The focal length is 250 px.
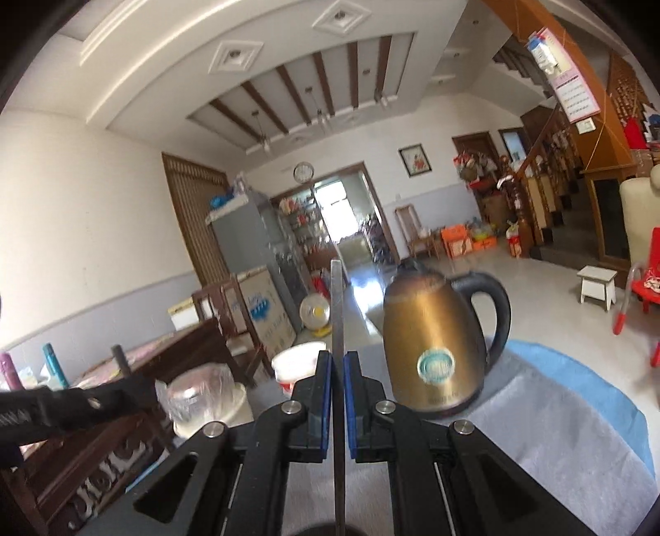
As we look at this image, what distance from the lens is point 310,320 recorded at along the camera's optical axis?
2615mm

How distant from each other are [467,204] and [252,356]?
14.832ft

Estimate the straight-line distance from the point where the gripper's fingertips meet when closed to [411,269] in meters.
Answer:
0.247

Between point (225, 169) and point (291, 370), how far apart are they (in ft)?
13.784

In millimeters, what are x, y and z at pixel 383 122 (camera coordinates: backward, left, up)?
(-3887, -915, 3116)

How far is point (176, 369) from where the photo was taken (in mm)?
621

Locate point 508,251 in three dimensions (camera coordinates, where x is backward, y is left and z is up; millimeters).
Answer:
(-2910, -2429, 553)

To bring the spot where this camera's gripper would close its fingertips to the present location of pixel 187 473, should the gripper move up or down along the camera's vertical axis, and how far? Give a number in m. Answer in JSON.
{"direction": "down", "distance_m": 0.017}

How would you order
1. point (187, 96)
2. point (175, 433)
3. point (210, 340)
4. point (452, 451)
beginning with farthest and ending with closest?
1. point (187, 96)
2. point (210, 340)
3. point (175, 433)
4. point (452, 451)

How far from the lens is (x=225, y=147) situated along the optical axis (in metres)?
2.986

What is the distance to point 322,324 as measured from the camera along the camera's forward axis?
263.9 centimetres

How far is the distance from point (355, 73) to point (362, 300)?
9.988 ft

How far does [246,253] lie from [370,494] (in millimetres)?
2893

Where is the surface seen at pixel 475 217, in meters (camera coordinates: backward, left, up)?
(-4.160, -2.697, 1.400)

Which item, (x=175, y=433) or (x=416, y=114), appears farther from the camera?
(x=416, y=114)

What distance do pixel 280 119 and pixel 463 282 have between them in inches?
145.94

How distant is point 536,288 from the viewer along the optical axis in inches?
66.12

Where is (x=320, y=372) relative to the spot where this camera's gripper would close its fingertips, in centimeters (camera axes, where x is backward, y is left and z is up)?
(2.5, 0.7, 0.1)

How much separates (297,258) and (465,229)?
2.793 meters

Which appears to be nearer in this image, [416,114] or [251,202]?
[251,202]

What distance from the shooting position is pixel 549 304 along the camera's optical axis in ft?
4.523

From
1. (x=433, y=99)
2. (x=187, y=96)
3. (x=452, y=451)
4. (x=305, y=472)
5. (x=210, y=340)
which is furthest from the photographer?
(x=433, y=99)

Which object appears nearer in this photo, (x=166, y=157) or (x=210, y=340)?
(x=210, y=340)

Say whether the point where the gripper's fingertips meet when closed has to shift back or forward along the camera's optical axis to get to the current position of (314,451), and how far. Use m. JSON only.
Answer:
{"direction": "back", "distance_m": 0.063}

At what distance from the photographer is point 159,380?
21.38 inches

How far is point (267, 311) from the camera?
227.9 cm

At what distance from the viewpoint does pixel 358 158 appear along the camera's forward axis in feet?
13.586
